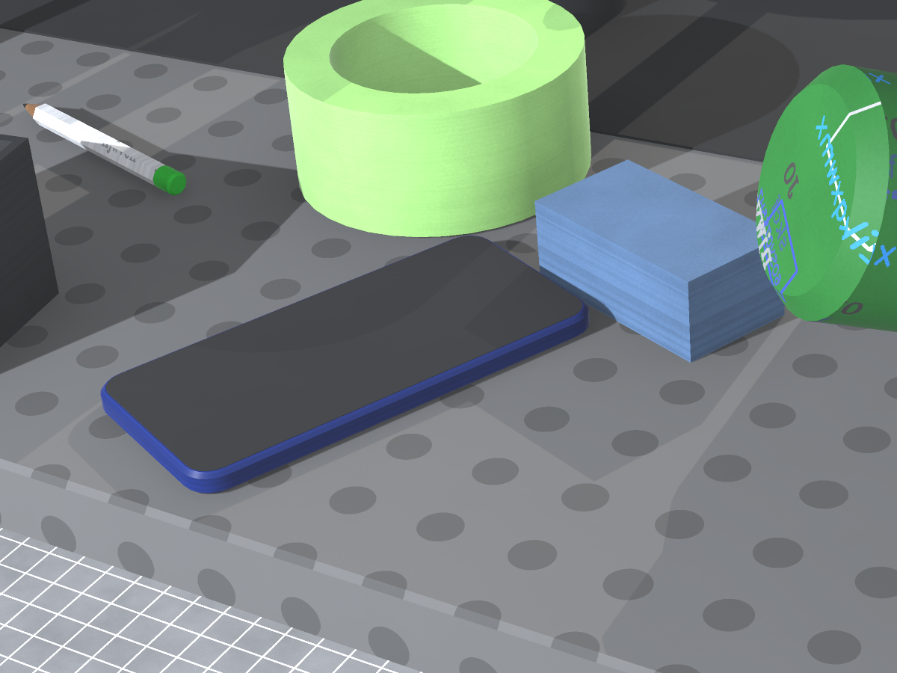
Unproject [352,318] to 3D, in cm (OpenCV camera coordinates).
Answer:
(-3.2, -0.6, 77.1)

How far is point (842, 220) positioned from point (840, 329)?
0.522 ft

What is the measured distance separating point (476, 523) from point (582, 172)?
20.9 cm

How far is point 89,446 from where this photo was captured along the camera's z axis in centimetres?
73.4

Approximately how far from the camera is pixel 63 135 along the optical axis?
36.12 inches

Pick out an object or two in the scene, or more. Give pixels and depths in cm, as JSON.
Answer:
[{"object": "pencil", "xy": [108, 148], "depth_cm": 89.5}, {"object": "block", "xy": [657, 259], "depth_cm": 74.4}]

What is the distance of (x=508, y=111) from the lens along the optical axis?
31.86 inches

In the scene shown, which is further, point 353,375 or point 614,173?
point 614,173

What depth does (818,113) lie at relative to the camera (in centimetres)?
62.0

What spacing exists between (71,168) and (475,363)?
9.10 inches

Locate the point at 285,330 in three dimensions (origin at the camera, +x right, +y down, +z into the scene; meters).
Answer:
(-0.053, -0.002, 0.768)

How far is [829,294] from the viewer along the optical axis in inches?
23.99

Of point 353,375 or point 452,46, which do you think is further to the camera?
point 452,46

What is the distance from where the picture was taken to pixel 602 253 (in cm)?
76.3

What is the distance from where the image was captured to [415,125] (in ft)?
2.641

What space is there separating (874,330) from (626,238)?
85mm

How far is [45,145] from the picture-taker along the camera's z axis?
0.919 metres

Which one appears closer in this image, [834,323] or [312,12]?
[834,323]
